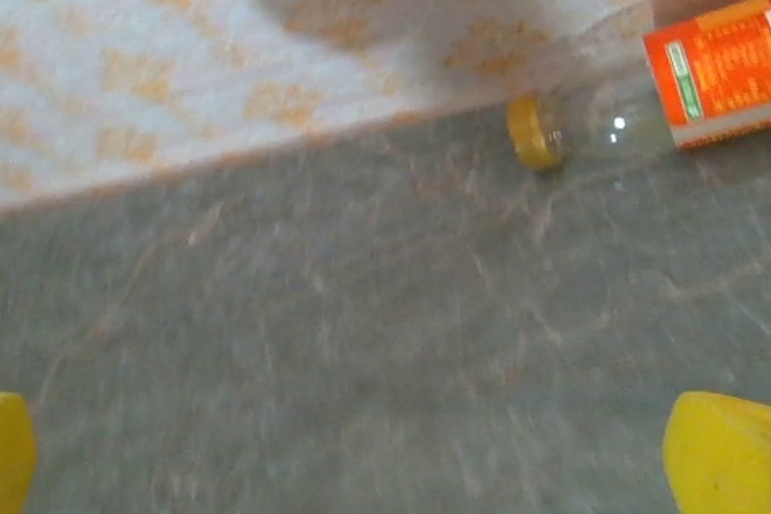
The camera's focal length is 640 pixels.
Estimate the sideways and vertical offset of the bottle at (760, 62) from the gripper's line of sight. right 175 mm and up 2 mm
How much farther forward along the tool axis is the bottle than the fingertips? 194 mm
